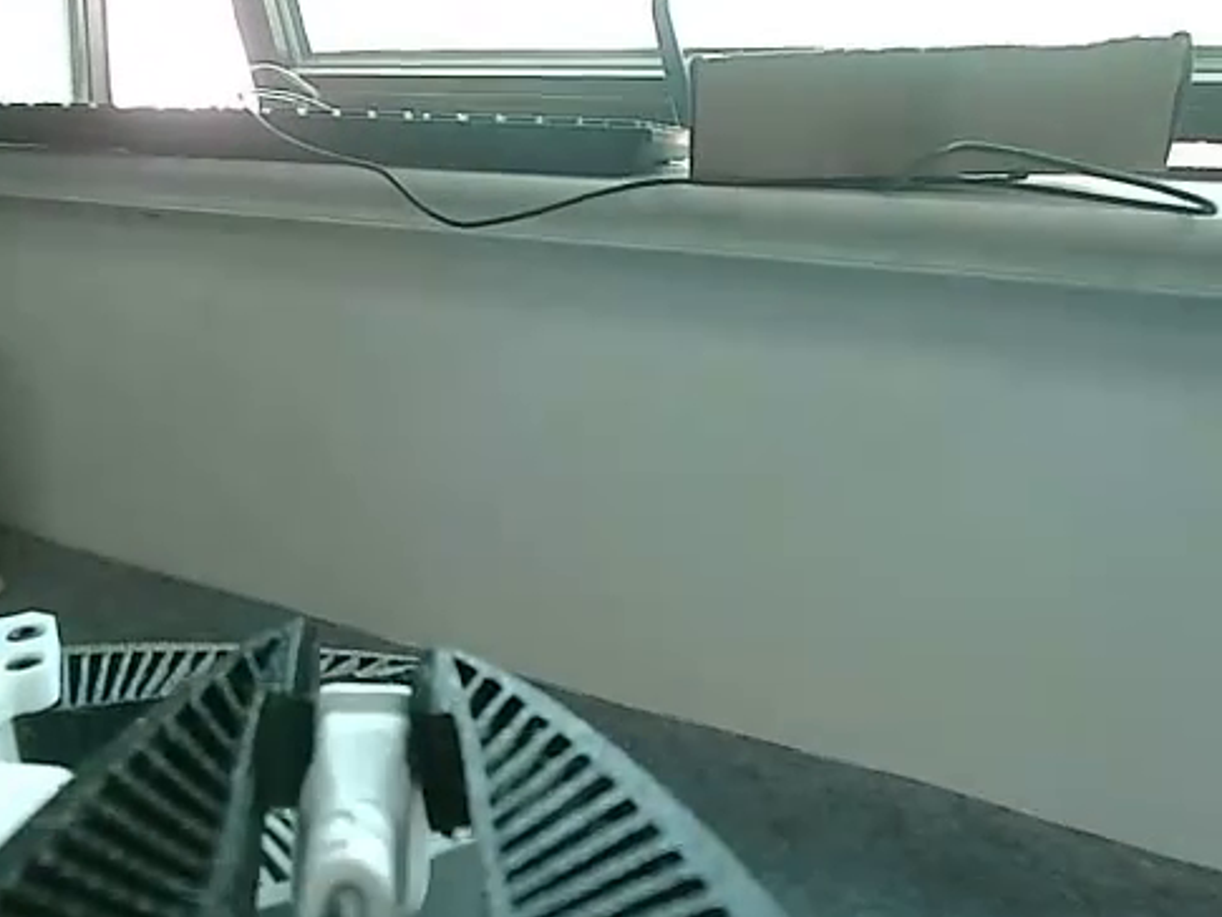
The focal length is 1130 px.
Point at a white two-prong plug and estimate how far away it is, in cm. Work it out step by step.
Position in the image: (356, 782)
Opposite edges: (298, 827), (429, 827)
Apparent size = 429 - 298 = 131 px
Actual size ≈ 1.3 cm
Depth = focal length * actual size / apparent size = 1130 * 1.3 / 131 = 11.2 cm
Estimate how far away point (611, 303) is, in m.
0.563
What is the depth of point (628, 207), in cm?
50.8
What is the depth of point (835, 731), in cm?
55.5
